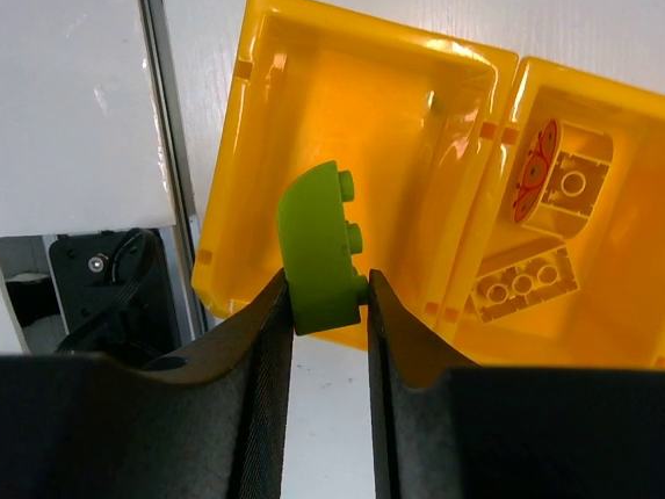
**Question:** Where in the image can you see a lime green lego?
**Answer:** (320, 246)

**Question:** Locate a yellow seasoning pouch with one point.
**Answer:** I can't see the yellow seasoning pouch here.

